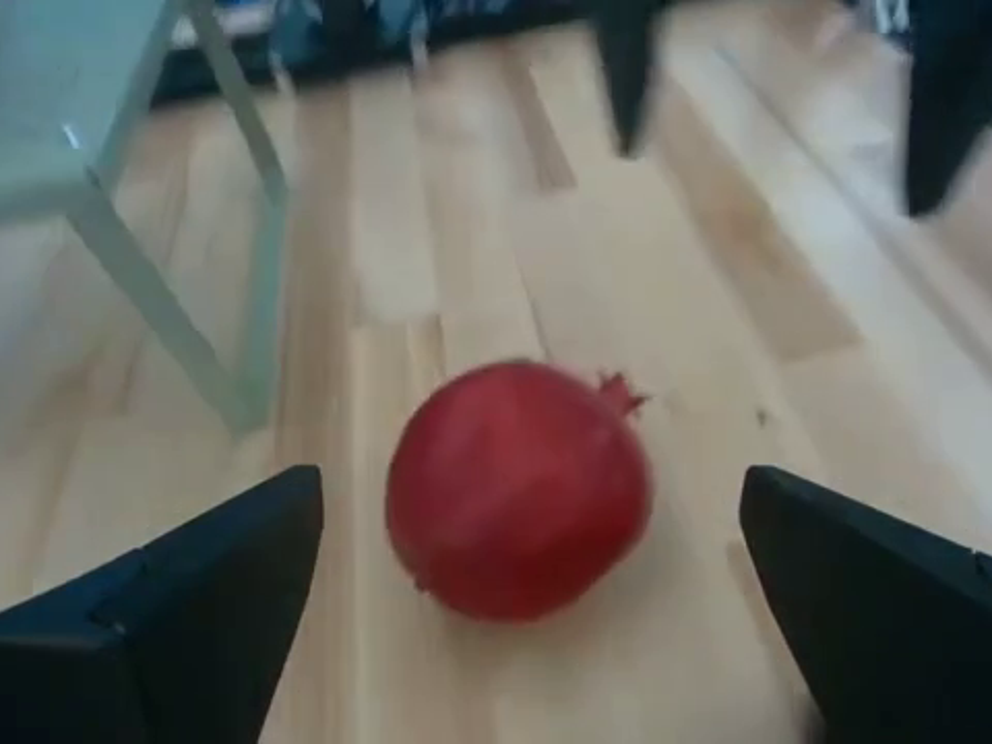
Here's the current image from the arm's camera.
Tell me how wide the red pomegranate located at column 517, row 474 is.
7.8 centimetres.
